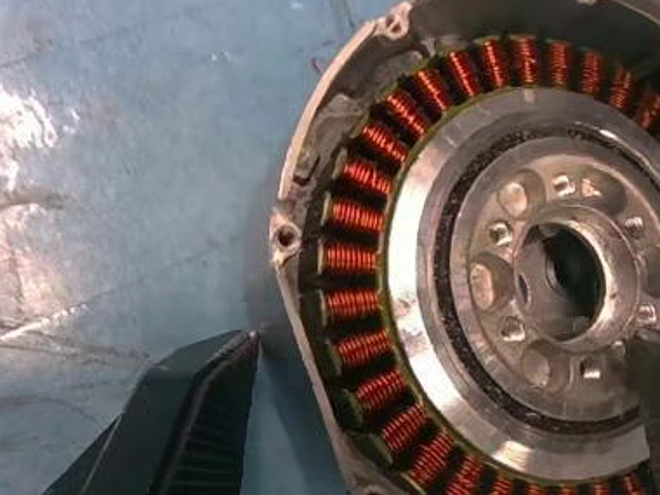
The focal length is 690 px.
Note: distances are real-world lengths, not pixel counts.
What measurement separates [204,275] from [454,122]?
4.6 centimetres

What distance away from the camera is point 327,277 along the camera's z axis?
0.10 metres

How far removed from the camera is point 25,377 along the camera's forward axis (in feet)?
0.32

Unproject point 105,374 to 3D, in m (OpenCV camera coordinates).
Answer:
(-0.033, 0.019, 0.102)

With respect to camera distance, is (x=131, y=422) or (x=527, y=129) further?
(x=527, y=129)

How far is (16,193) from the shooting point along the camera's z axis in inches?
4.05

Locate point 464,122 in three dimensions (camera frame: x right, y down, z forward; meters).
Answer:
(0.021, -0.020, 0.107)

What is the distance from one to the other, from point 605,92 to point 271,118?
0.189 ft

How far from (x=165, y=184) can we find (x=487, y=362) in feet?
0.19

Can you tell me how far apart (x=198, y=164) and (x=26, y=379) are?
4.2 cm

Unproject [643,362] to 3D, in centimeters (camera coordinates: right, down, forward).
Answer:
(4.3, 1.6, 9.1)

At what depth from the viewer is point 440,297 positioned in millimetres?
102

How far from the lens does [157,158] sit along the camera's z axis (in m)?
0.11

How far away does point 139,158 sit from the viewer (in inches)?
4.34

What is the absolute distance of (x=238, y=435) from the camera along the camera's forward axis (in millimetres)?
87

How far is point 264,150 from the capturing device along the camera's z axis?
117 mm

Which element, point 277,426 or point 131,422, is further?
point 277,426

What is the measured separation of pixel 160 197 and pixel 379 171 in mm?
35

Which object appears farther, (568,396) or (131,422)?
(568,396)

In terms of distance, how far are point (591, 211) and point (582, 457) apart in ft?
0.13

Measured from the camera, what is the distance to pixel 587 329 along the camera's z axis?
107 mm
